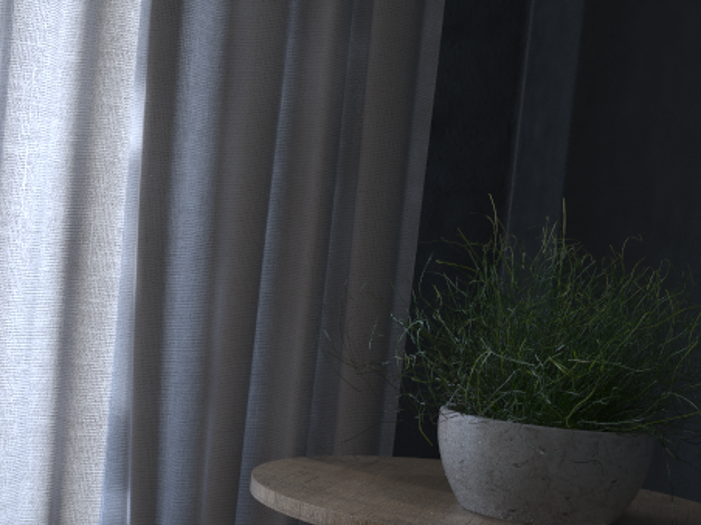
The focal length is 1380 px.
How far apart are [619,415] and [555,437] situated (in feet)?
0.34

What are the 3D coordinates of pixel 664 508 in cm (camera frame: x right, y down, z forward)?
(38, 30, 168)

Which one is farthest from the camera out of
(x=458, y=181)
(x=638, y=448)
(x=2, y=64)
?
(x=458, y=181)

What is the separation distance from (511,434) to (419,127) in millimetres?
957

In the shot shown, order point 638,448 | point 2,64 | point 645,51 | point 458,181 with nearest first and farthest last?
point 638,448 < point 2,64 < point 645,51 < point 458,181

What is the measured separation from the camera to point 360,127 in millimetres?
2260

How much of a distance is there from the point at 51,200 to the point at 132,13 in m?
0.31

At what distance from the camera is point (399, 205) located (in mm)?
2251

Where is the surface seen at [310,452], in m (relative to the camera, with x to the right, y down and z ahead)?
(-0.07, 0.32, 2.26)

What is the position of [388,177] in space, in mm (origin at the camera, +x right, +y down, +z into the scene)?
(60, -135, 2229)

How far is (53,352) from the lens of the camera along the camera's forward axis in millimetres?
2096

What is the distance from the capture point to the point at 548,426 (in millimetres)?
1538

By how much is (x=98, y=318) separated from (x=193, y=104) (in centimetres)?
36

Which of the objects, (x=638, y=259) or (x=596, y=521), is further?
(x=638, y=259)

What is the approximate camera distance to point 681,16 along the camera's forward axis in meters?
2.08

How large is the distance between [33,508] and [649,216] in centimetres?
104

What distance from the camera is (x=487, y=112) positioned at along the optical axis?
252 cm

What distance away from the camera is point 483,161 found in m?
2.52

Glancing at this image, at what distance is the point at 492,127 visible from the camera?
2.52m

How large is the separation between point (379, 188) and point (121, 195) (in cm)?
42

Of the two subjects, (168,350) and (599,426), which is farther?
(168,350)

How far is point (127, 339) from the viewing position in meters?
2.13
